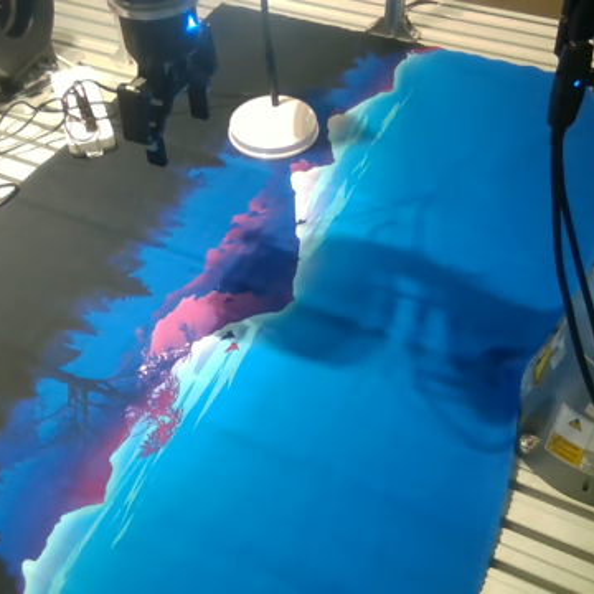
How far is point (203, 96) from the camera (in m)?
0.833
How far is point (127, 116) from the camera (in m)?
0.740
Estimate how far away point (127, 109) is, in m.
0.735
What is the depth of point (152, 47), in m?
0.711
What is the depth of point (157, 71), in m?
0.734
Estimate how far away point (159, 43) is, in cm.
70.8
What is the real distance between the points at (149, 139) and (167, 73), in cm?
6.7
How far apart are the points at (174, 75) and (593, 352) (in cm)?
47.5
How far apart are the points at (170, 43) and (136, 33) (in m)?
0.033
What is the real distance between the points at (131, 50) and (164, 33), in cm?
4.4
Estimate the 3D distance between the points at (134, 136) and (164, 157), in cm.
4.9
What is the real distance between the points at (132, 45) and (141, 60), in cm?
1.5
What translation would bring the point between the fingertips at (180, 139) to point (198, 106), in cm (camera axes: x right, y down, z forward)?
1.9, -4.0, 1.3
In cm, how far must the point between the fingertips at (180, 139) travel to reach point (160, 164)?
4.9
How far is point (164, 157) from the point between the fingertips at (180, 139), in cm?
5.0
